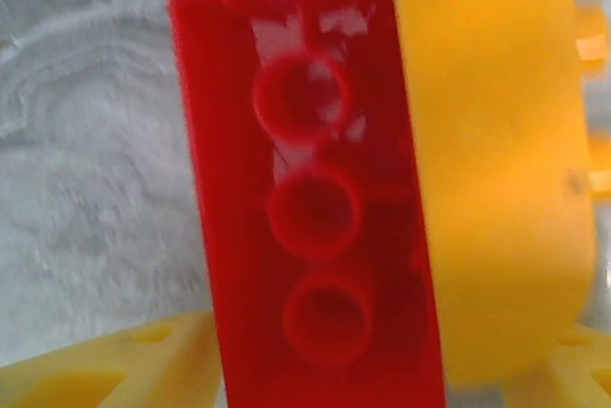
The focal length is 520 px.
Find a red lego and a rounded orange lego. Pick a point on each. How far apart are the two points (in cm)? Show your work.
Red lego: at (312, 251), depth ≈ 7.4 cm
Rounded orange lego: at (490, 119), depth ≈ 5.7 cm
Difference in the image plane ≈ 2.7 cm
Depth difference = 7.4 − 5.7 = 1.7 cm
Straight-line distance = √(difference in the image plane² + depth difference²) = √(2.7² + 1.7²) = 3.2 cm
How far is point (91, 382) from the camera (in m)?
0.07
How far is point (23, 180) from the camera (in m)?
0.10
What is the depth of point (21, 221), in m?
0.10
